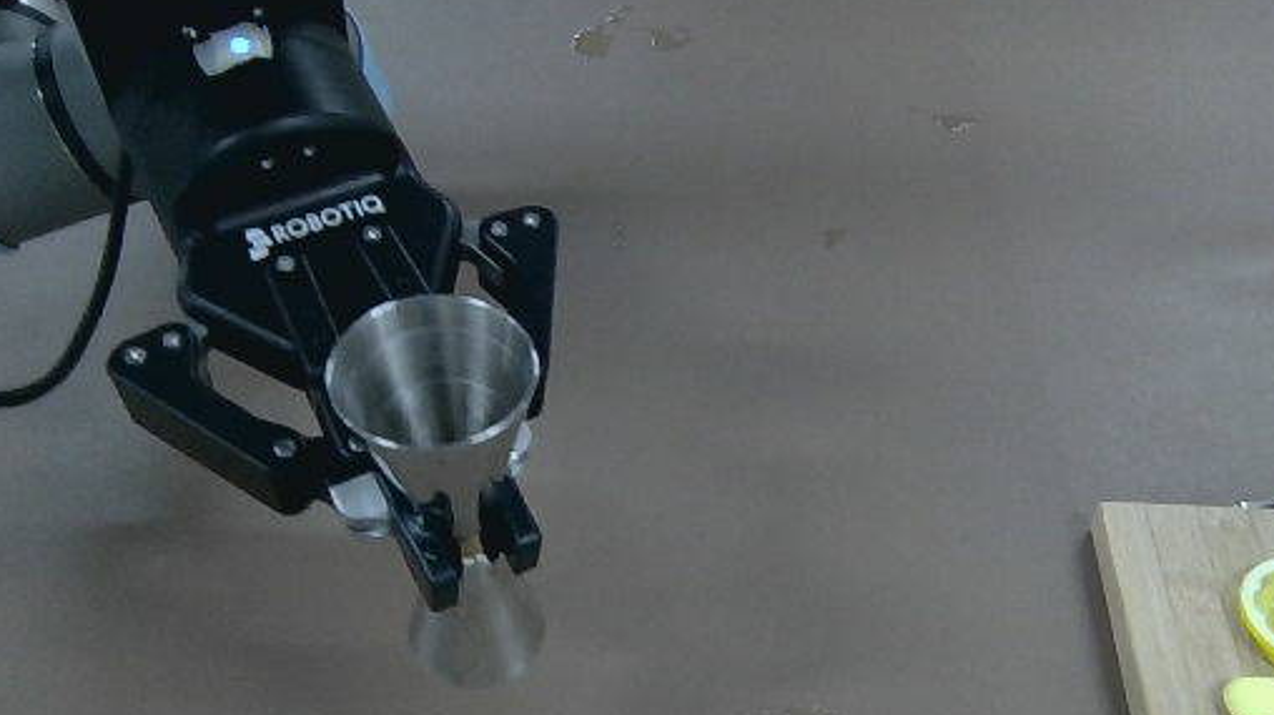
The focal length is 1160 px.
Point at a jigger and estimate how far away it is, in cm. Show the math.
Location: (432, 375)
Endpoints: (366, 314), (508, 456)
Apparent size = √((508 − 366)² + (456 − 314)²) = 201 px
Real size ≈ 4.9 cm
Distance from the camera = focal length × real size / apparent size = 1160 × 4.9 / 201 = 28.3 cm
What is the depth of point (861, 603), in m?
0.500
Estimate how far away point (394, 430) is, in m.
0.290
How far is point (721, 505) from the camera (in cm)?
53.9
